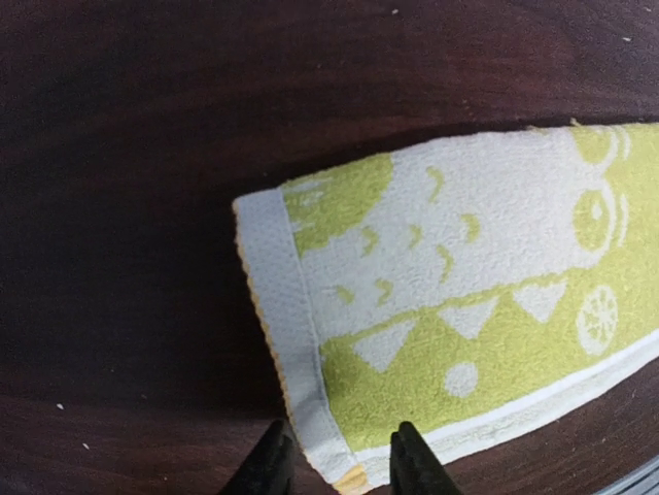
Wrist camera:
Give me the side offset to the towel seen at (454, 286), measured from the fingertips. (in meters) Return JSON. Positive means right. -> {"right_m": 0.038}
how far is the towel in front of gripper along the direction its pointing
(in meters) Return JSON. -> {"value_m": 0.037}
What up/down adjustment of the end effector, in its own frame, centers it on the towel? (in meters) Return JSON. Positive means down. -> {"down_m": -0.031}
